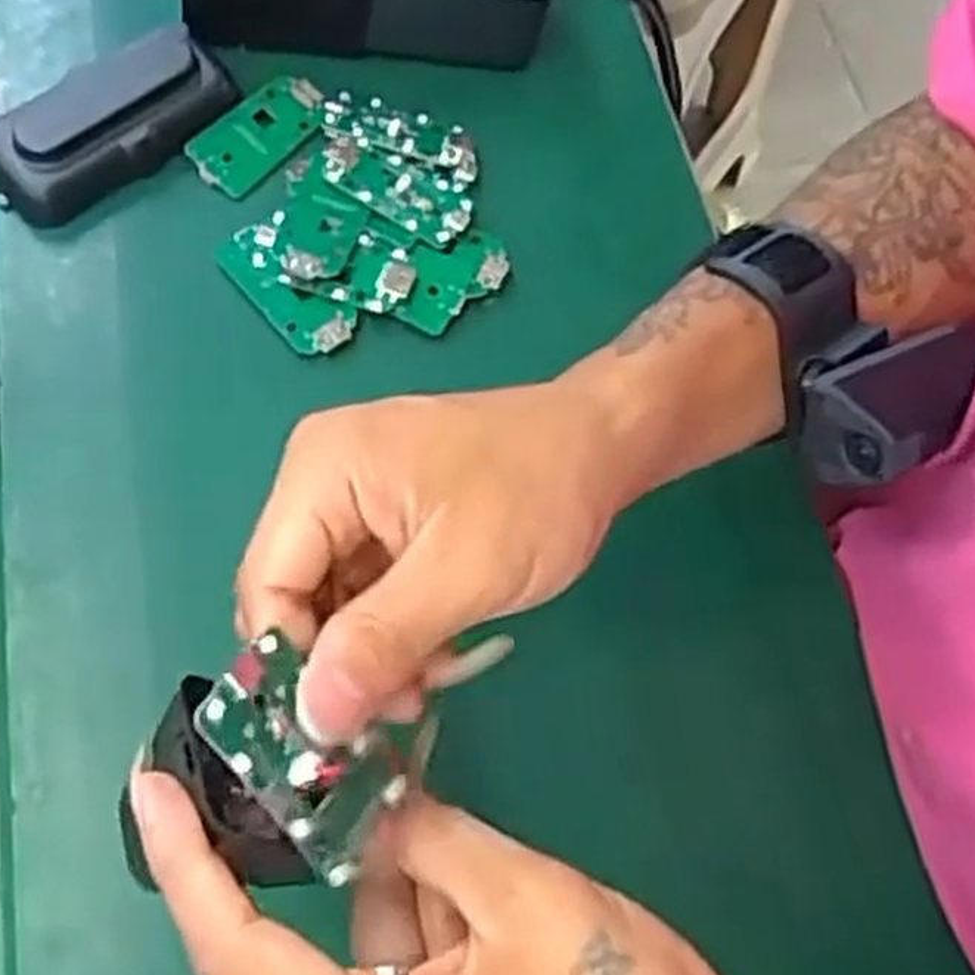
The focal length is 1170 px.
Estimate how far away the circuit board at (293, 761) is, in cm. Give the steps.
Edges: (209, 687), (391, 811)
Real size ~ 5.2 cm
Apparent size = sqrt((391 - 209)**2 + (811 - 687)**2) = 220 px
Depth = focal length * real size / apparent size = 1170 * 5.2 / 220 = 27.7 cm
